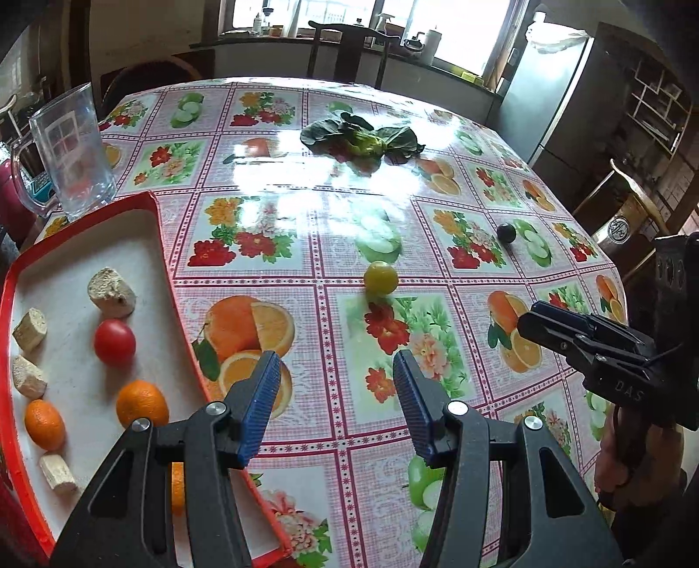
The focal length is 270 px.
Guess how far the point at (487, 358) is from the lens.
About 20.2 centimeters
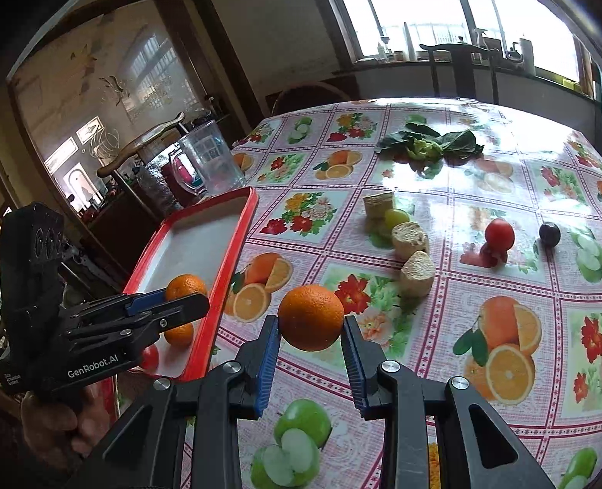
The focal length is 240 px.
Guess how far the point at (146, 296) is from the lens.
About 16.1 centimeters
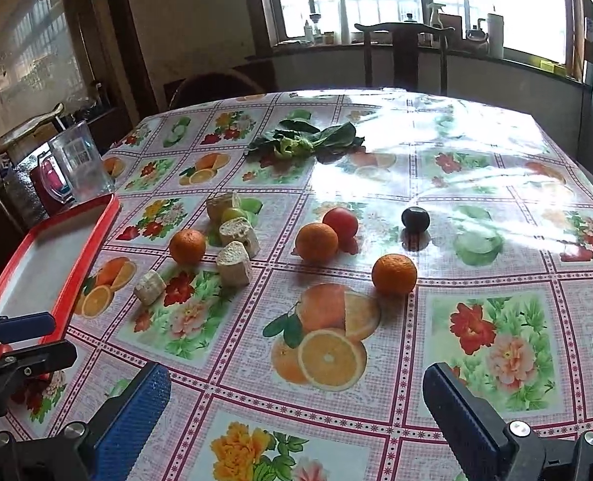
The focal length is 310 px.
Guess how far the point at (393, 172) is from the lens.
About 36.5 centimeters
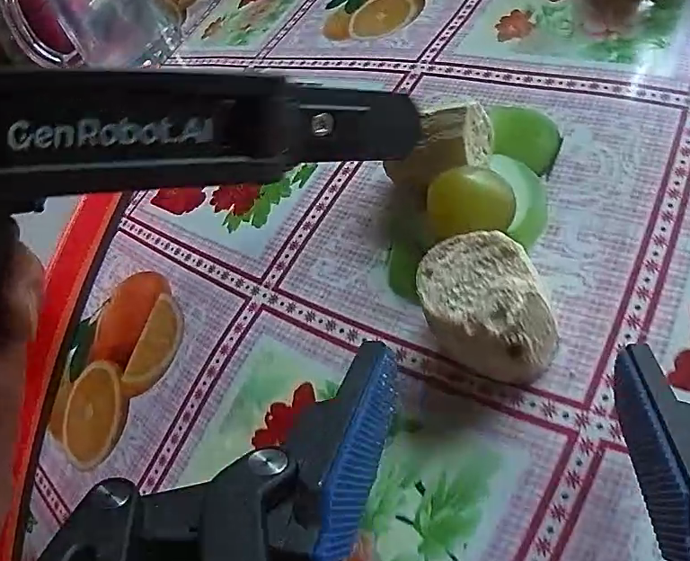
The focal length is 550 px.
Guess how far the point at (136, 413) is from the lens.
About 20.3 centimeters
